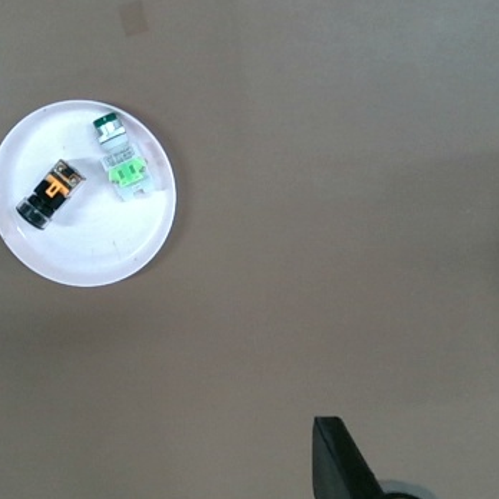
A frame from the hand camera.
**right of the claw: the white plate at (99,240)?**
No

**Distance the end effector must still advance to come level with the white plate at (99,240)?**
40.9 cm

